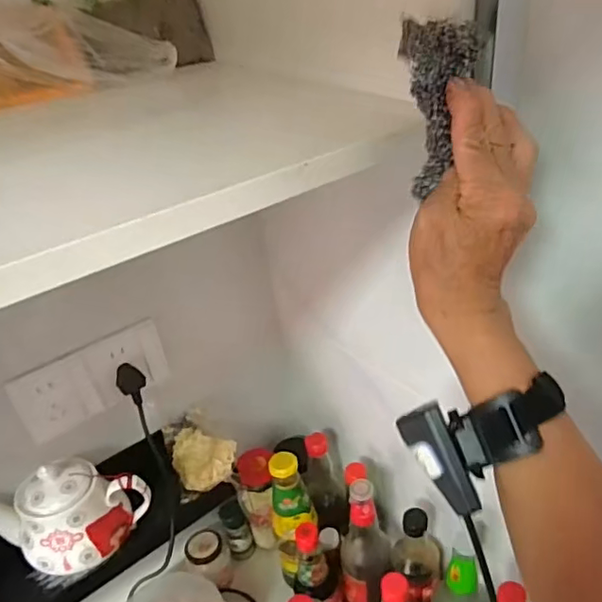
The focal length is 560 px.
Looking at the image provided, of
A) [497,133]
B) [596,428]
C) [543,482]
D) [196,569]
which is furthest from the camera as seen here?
[196,569]

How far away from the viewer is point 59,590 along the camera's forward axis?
0.622 m

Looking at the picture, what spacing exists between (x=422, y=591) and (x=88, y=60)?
689mm

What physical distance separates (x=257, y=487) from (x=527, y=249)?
1.925 ft

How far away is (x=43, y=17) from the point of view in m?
0.496

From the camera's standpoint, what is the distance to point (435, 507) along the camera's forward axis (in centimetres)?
72.1

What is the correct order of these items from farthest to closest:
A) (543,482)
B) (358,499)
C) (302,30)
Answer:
1. (358,499)
2. (302,30)
3. (543,482)

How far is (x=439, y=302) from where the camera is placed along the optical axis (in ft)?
1.029

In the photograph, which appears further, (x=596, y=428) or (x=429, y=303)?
(x=596, y=428)

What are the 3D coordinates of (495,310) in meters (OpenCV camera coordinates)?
(0.116, 0.006, 0.322)

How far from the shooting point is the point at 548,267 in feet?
1.387

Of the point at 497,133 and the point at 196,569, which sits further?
the point at 196,569

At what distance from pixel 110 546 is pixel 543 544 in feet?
1.705

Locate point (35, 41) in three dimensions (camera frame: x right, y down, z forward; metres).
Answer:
(-0.210, -0.205, 0.497)

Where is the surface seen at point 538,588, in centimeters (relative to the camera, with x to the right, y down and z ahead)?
(12.2, 14.9, 26.5)

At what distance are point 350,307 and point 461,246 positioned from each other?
399 millimetres

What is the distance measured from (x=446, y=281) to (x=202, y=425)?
51.1 centimetres

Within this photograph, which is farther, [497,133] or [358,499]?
[358,499]

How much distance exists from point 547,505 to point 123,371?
0.546 metres

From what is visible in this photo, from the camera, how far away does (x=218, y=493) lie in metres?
0.691

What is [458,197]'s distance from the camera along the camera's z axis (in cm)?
30.8

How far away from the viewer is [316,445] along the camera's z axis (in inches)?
31.10

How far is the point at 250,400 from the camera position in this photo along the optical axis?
843 millimetres
